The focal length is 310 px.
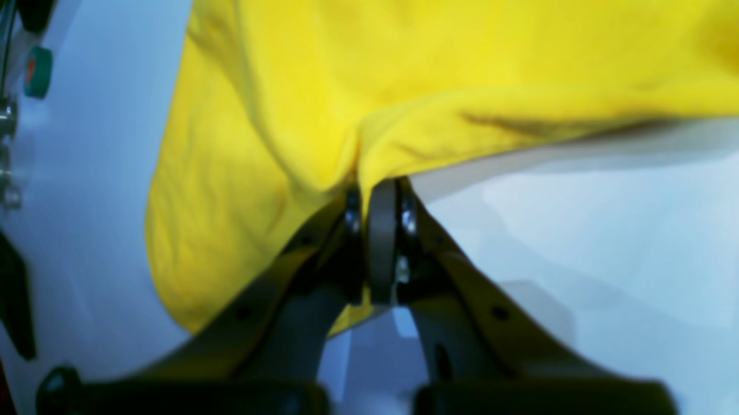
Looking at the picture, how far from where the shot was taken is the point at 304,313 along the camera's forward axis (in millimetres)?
75

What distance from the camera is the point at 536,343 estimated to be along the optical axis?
0.184ft

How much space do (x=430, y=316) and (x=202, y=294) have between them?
0.139 m

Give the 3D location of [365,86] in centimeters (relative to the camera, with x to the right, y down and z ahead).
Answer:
(-0.4, -4.9, 12.5)

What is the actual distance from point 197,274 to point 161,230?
0.042m

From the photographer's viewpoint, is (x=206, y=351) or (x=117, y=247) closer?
(x=206, y=351)

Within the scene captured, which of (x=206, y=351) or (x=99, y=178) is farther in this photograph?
(x=99, y=178)

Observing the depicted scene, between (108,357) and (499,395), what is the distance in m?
0.345

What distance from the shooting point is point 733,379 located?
8.5 centimetres

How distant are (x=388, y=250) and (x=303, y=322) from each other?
3.3 cm

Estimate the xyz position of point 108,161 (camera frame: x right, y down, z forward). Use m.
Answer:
(-0.207, -0.038, 0.241)

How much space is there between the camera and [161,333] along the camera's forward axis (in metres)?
0.211

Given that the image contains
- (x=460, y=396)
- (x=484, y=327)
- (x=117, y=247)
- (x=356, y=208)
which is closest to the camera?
(x=460, y=396)

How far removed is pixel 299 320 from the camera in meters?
0.072

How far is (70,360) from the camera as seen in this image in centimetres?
30.3

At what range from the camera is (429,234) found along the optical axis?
0.288 feet

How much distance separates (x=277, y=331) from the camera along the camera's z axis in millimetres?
62
